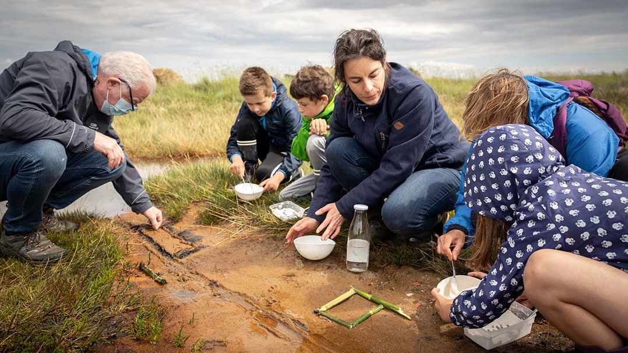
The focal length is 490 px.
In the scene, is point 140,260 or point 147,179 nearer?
point 140,260

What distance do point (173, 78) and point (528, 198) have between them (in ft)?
53.0

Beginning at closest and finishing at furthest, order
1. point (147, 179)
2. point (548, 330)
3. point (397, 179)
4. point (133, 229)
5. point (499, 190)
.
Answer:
point (499, 190) < point (548, 330) < point (397, 179) < point (133, 229) < point (147, 179)

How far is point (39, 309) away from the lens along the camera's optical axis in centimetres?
238

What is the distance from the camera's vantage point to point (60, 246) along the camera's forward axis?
11.4 ft

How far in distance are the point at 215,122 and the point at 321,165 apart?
17.5 feet

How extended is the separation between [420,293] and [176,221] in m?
2.31

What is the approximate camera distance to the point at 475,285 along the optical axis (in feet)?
8.93

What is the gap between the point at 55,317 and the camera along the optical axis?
2354 mm

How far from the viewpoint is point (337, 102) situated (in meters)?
3.56

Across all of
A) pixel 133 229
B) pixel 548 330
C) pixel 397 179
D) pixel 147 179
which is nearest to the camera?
pixel 548 330

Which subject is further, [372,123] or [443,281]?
[372,123]

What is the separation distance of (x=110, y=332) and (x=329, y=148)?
74.2 inches

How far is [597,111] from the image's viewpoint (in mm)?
2775

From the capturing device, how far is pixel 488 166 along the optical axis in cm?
204

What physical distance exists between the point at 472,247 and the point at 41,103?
105 inches

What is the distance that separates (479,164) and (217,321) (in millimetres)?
1560

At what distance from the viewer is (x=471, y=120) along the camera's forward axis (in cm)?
242

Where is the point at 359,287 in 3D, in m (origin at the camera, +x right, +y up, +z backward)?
(0.28, -0.69, -3.06)

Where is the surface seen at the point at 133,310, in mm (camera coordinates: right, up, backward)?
(-986, -734, -2703)

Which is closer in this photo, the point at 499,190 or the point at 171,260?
the point at 499,190

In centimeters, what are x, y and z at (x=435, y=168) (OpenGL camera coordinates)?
(82, 6, -334)

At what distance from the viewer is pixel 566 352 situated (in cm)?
239
